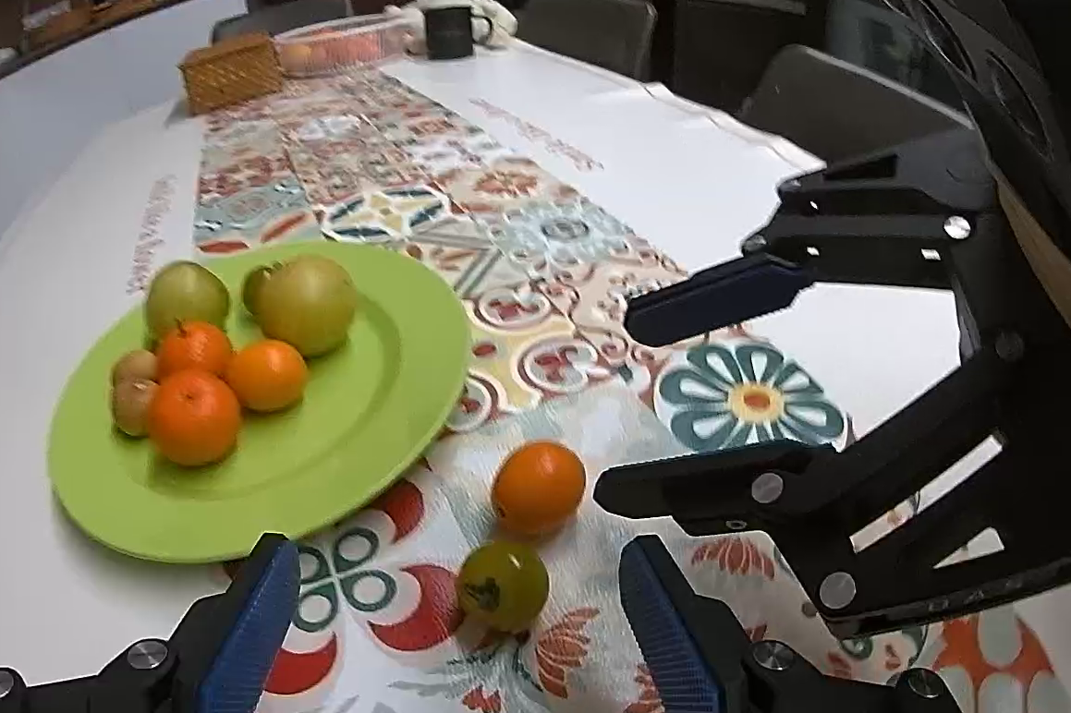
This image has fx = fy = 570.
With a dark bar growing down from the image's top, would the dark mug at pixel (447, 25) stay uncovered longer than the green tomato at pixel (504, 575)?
no

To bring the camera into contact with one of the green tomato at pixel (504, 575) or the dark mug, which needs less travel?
the green tomato

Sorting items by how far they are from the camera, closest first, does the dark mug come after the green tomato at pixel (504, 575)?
yes

